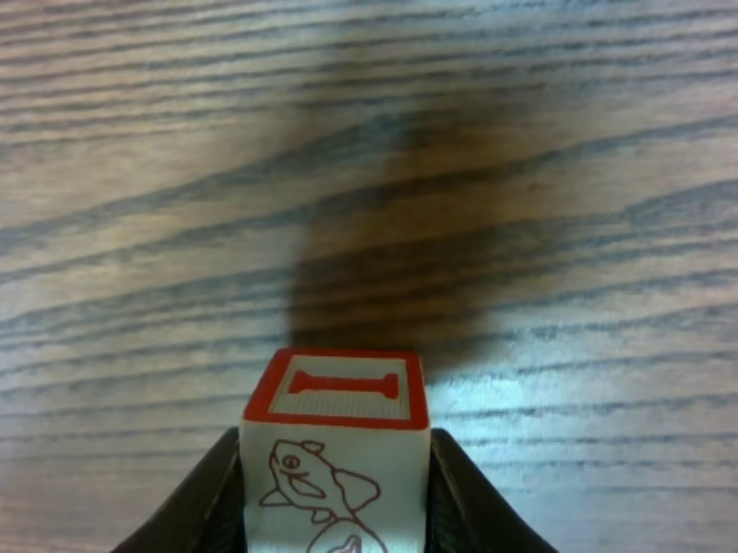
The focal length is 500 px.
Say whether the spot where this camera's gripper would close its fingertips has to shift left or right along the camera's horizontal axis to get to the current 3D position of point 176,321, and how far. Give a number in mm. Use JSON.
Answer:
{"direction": "left", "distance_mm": 39}

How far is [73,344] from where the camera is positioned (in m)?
0.122

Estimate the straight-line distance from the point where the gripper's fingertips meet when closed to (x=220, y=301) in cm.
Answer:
4.3

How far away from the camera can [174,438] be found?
12.9 cm

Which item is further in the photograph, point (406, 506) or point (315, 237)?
point (315, 237)

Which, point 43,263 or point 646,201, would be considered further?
point 43,263

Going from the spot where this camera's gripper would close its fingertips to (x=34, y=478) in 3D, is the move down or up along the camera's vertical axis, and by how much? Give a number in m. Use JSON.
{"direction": "down", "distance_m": 0.027}

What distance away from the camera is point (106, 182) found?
0.342 ft

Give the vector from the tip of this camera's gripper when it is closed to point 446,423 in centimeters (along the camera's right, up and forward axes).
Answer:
(2.5, 0.1, 2.1)

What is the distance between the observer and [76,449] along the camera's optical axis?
0.136 metres

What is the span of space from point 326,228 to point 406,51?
0.036 meters

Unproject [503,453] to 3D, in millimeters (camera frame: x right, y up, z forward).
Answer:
(31, -41, 117)

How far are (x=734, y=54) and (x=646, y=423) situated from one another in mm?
72

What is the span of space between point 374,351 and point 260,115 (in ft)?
0.180

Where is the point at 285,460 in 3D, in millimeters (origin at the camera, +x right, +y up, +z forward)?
(-13, -29, 79)

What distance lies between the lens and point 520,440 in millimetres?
115

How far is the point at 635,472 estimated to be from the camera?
11.4cm

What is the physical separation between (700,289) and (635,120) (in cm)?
3.5

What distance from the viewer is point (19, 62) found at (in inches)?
3.81

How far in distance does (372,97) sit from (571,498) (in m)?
0.100

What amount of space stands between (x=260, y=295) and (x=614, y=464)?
0.087m

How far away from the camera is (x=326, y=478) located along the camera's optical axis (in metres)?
0.079

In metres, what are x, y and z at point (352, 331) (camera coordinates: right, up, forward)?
(-0.004, -0.012, 0.110)

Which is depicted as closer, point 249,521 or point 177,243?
point 249,521

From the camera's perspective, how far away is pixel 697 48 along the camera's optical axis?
83mm
